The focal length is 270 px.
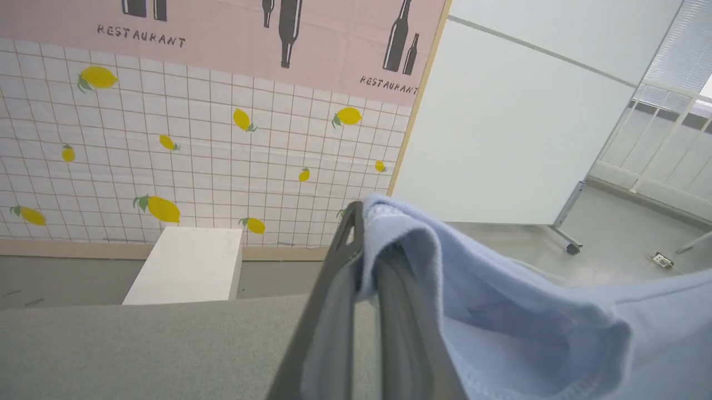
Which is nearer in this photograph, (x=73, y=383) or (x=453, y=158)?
(x=73, y=383)

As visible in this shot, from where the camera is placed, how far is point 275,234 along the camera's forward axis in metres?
0.916

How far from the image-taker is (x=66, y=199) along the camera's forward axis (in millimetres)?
697

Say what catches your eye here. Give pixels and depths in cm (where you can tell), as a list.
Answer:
- garment (501,311)
- lemon-tiled wall (194,155): 72.3 cm
- white box (186,266): 70.2 cm

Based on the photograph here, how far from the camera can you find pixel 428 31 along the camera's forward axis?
71.8cm

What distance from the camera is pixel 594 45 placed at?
104.5 cm

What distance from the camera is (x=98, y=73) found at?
0.578 meters

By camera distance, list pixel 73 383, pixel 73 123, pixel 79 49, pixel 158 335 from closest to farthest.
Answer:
pixel 73 383
pixel 158 335
pixel 79 49
pixel 73 123

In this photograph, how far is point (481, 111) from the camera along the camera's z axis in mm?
1074

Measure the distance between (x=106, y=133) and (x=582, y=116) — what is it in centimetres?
175.6

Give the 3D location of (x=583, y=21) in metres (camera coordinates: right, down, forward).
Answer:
(0.868, -0.635, 0.983)

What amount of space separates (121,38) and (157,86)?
11.3 centimetres

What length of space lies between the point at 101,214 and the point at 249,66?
23.66 inches

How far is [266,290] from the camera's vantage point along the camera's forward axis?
87.0 cm

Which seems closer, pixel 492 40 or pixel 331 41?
pixel 331 41

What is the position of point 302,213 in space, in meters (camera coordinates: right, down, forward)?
(-0.172, 0.078, 0.899)

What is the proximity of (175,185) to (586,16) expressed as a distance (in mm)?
1532

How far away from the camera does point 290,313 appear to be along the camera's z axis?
1.350 ft
